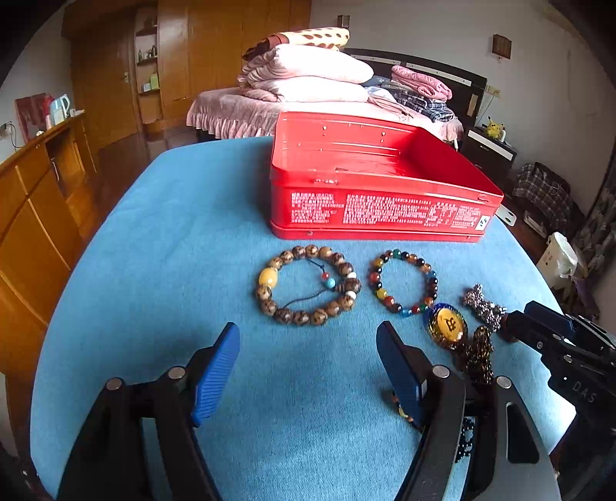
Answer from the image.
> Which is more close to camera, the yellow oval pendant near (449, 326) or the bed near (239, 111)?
The yellow oval pendant.
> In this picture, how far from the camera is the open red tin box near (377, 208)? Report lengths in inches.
7.6 inches.
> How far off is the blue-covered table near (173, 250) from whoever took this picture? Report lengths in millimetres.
196 millimetres.
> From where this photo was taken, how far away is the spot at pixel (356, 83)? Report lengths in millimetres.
1095 millimetres.
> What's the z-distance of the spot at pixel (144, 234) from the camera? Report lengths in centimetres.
20.9 centimetres.
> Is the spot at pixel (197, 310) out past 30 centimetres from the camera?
No.
